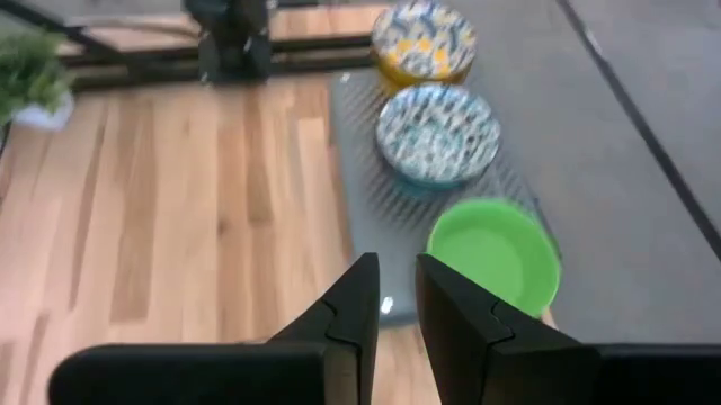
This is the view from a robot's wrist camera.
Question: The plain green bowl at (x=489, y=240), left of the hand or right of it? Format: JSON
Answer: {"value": "right"}

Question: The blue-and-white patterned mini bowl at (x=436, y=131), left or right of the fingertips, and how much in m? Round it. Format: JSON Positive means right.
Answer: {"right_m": 0.07}

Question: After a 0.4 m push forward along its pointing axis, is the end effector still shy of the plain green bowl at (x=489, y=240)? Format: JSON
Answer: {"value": false}

